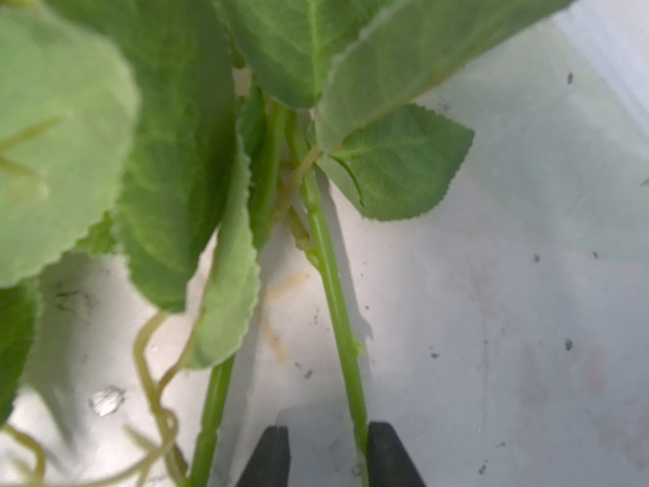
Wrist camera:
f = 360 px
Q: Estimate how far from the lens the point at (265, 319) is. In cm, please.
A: 9.7 cm.
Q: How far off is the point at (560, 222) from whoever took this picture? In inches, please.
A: 4.8 in.
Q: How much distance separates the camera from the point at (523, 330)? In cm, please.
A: 12.0 cm.
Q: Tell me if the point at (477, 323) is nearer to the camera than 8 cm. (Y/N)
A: N.
